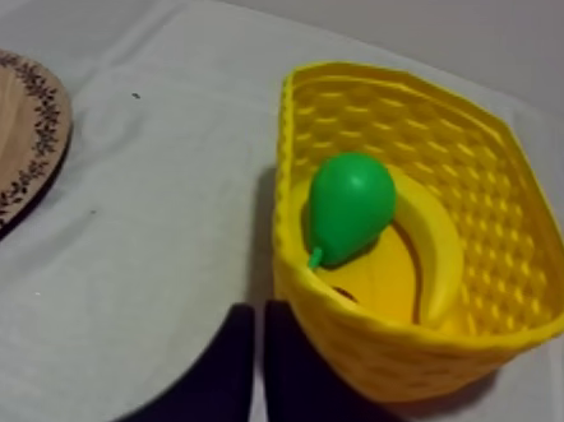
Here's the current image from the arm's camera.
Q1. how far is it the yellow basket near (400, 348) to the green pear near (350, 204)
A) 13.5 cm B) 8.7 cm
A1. A

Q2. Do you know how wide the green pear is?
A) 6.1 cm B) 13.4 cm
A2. A

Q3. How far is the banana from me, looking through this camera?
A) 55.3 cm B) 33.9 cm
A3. B

